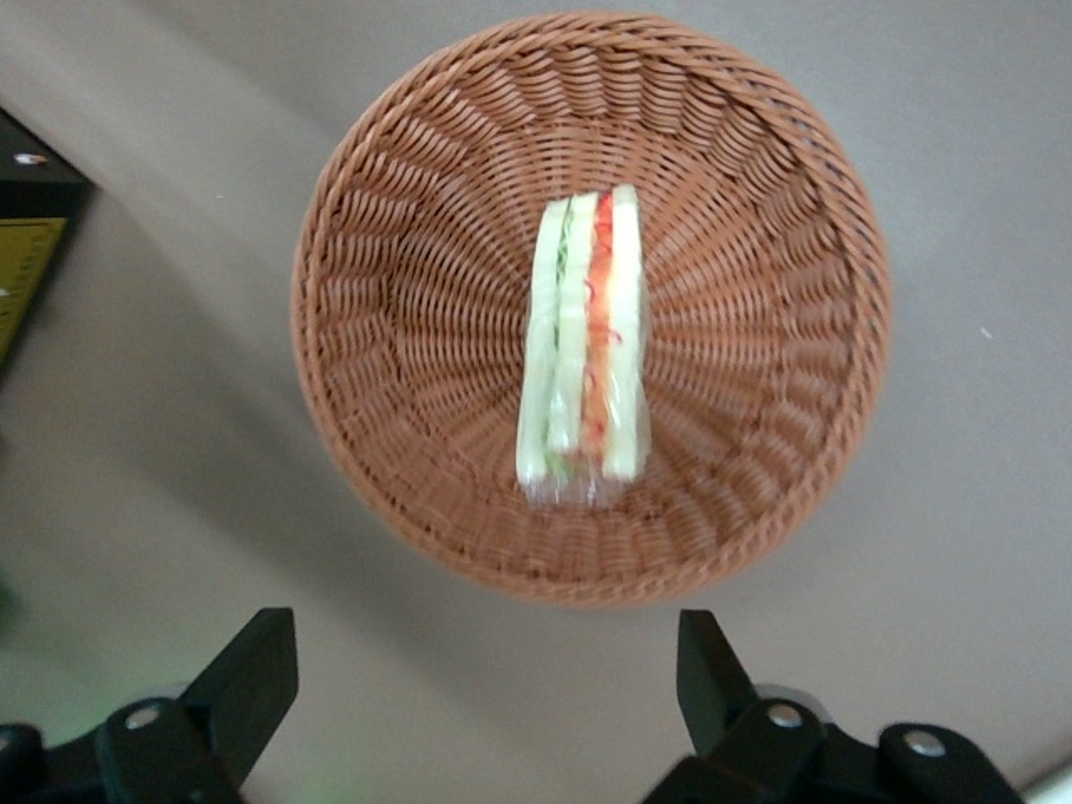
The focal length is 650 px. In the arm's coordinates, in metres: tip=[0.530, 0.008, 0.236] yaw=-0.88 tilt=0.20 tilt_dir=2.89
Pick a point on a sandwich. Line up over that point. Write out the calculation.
Sandwich: at (585, 342)
Where the gripper would land: (550, 469)
Offset right in the image ~ 0.010 m
Offset up in the image ~ 0.046 m
Image right, in the arm's axes = (cos(yaw), sin(yaw)) = (cos(-0.88), sin(-0.88)) = (0.637, -0.771)
Image up, in the arm's axes = (-sin(yaw), cos(yaw)) = (0.771, 0.637)
Move = offset right * image right + offset up * image up = 0.010 * (0.637, -0.771) + 0.046 * (0.771, 0.637) = (0.042, 0.022) m
New position = tip + move = (0.530, 0.008) + (0.042, 0.022) = (0.572, 0.030) m
Distance to move = sqrt(0.042**2 + 0.022**2) = 0.047 m
Lined up before the move (within 0.02 m)? 0.047 >= 0.02, so no
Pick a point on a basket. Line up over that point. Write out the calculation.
Basket: at (737, 503)
Where the gripper would land: (550, 469)
Offset right in the image ~ 0.088 m
Offset up in the image ~ -0.051 m
Image right, in the arm's axes = (cos(yaw), sin(yaw)) = (cos(-0.88), sin(-0.88)) = (0.637, -0.771)
Image up, in the arm's axes = (-sin(yaw), cos(yaw)) = (0.771, 0.637)
Move = offset right * image right + offset up * image up = 0.088 * (0.637, -0.771) + (-0.051) * (0.771, 0.637) = (0.017, -0.100) m
New position = tip + move = (0.530, 0.008) + (0.017, -0.100) = (0.547, -0.092) m
Distance to move = sqrt(0.017**2 + (-0.100)**2) = 0.101 m
Lined up before the move (within 0.02 m)? 0.101 >= 0.02, so no
